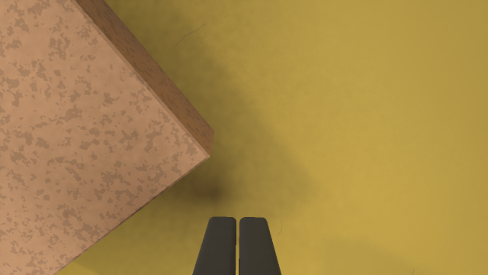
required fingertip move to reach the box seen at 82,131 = left: 4.4 centimeters; up: 3.8 centimeters; forward: 0.0 centimeters
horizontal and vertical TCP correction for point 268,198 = right: 1.2 centimeters; up: 0.0 centimeters
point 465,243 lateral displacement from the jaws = right: 9.9 centimeters
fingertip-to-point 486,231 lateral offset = right: 10.8 centimeters
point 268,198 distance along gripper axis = 3.2 centimeters
